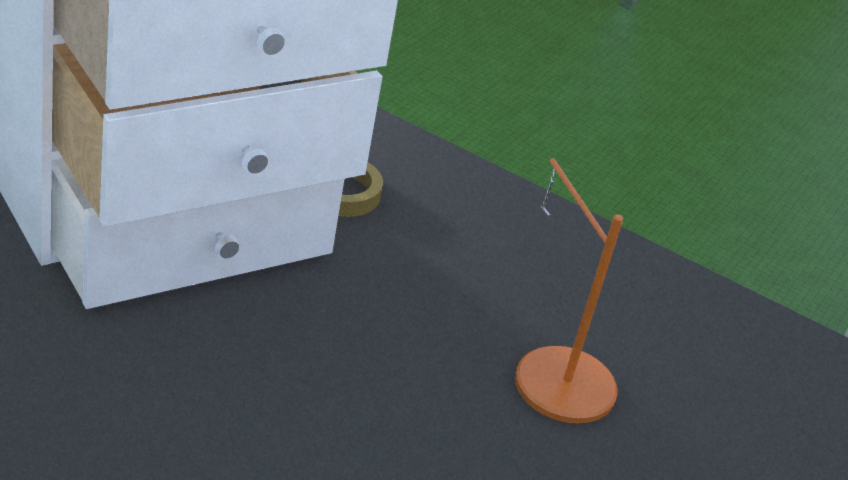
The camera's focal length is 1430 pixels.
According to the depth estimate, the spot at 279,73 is 1.5 metres from the camera.
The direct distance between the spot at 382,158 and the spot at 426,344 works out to 0.4 metres.
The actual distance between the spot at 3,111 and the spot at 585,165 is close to 2.2 metres.
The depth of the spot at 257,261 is 1.7 metres.
